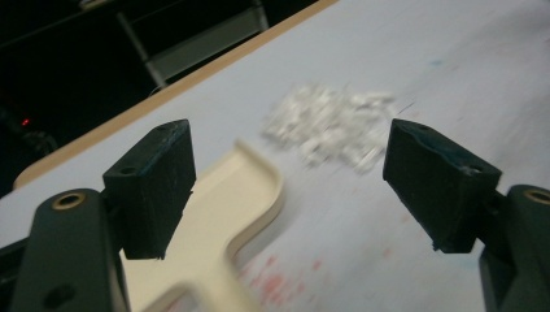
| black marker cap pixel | not in this picture |
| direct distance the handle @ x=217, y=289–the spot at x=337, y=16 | 47.5 cm |
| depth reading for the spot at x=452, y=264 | 16.5 cm |
